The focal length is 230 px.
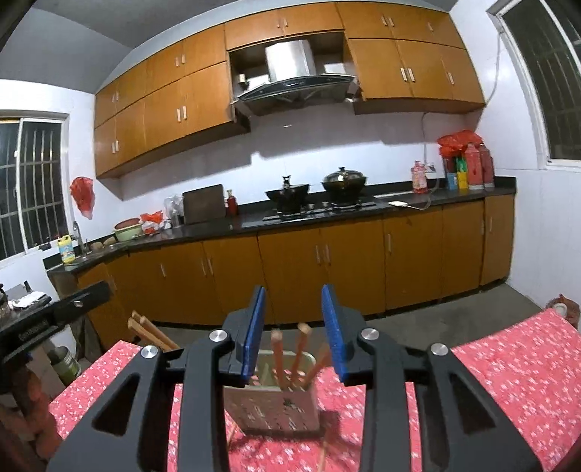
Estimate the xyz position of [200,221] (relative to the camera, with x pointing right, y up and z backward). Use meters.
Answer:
(-0.805, 0.127, -1.962)

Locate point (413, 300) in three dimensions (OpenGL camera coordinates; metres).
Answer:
(0.838, -0.443, -1.392)

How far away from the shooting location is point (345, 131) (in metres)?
1.721

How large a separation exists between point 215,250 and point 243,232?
0.775 feet

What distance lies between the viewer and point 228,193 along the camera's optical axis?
6.296ft

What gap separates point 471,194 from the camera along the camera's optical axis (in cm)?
118.4

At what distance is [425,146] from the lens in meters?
1.650

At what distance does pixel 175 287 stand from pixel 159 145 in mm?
1120

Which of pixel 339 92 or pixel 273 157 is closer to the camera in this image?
pixel 339 92

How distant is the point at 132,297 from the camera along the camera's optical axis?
1523mm

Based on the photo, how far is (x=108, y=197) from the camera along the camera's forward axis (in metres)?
1.914

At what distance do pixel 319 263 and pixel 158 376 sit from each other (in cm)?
135.9

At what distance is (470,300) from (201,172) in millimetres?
2480

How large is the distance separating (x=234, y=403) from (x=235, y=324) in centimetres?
23.7

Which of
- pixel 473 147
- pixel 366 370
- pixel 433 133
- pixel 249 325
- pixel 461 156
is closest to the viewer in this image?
pixel 366 370

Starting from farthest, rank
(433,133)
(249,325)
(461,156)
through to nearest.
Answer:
(433,133) → (461,156) → (249,325)

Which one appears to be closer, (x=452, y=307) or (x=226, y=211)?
(x=452, y=307)

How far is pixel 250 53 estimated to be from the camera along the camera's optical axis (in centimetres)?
140.8

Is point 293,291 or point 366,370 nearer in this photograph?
point 366,370

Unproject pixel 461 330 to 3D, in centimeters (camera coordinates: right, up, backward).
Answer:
(105.4, -59.0, -105.9)

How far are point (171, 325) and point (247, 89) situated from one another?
2148 mm

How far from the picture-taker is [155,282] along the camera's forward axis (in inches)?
62.51

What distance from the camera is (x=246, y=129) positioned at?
5.672 feet
